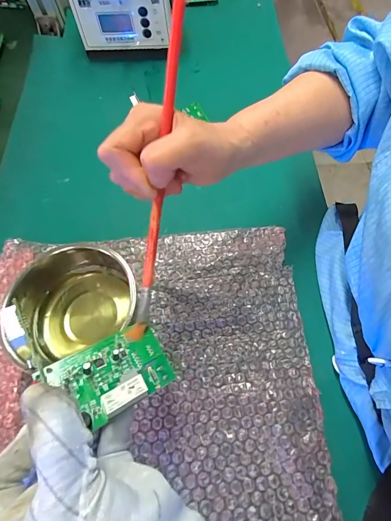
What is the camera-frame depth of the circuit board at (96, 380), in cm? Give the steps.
Opposite edges: (35, 375), (175, 378)
Real span across the line of sight ≈ 10.3 cm
Span in pixels = √((175 - 35)² + (378 - 375)²) = 140 px
Focal length ≈ 330 px
Distance = focal length × real span / span in pixels = 330 × 10.3 / 140 = 24.3 cm
